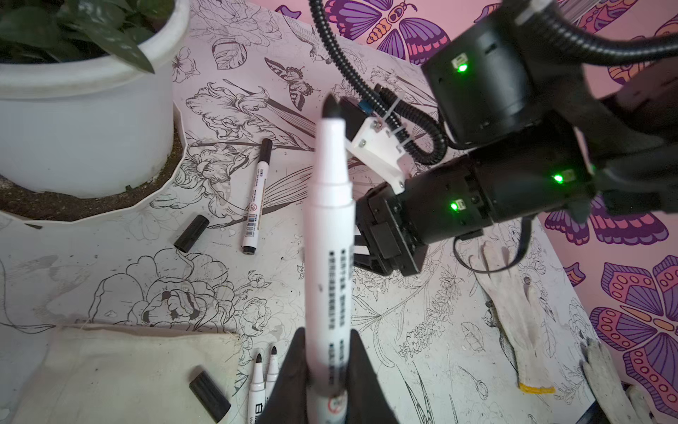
Looking at this photo, would you say the capped pen at column 257, row 194 is nearer to the camera than the held pen at column 328, row 239? Answer yes or no. no
Distance from camera to the spot at pixel column 482, row 76: does it exceed 0.3 m? Answer yes or no. no
Does the camera see the spot at pixel column 578, row 246 at a greater distance than the spot at pixel column 226, row 400? Answer yes or no. yes
